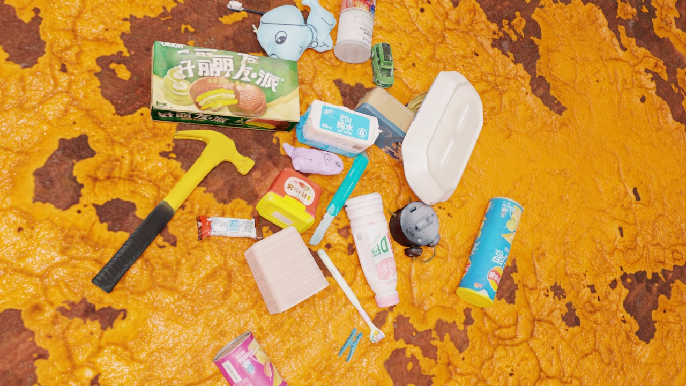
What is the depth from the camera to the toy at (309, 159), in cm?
86.2
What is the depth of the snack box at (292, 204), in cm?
82.0
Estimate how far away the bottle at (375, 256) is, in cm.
86.5
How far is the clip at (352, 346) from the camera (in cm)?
83.7
